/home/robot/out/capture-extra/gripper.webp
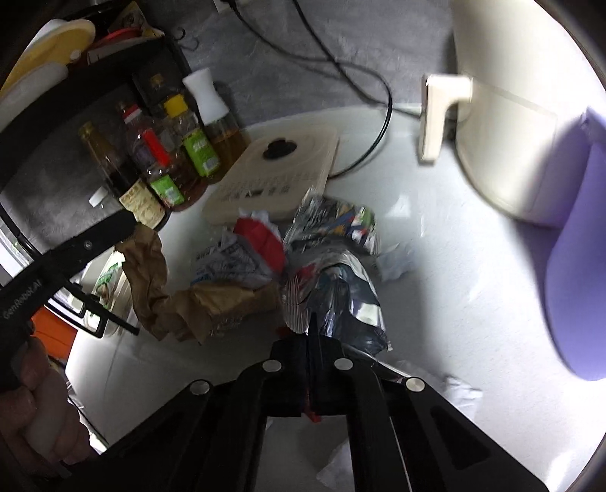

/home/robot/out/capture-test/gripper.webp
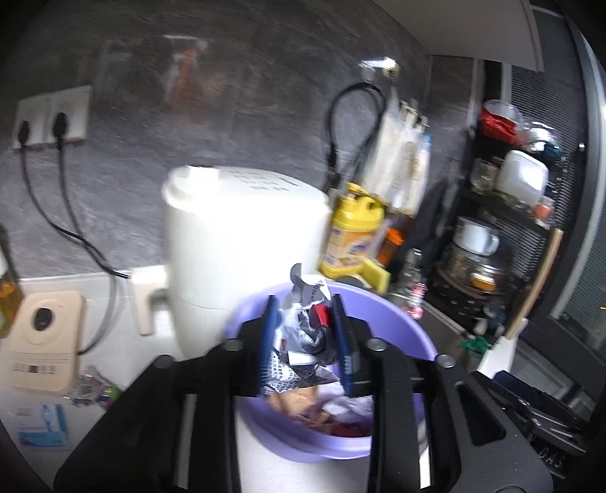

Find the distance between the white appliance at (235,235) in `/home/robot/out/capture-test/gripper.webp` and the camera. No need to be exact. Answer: Its depth is about 21cm.
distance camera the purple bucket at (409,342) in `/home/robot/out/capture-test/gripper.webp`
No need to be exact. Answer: Depth: 22cm.
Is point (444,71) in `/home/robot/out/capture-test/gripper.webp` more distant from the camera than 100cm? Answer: No
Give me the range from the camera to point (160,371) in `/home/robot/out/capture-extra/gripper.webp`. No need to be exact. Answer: Approximately 20cm.
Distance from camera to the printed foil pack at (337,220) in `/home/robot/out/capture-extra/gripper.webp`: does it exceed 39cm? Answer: No
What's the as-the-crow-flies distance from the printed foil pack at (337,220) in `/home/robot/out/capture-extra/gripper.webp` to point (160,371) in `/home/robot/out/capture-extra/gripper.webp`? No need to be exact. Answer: That's roughly 24cm.
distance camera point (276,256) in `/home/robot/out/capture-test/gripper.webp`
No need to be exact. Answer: About 24cm.
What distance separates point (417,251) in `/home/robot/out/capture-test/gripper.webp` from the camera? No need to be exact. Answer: I'd estimate 56cm.
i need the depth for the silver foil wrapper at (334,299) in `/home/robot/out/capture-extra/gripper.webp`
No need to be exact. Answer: Roughly 13cm.
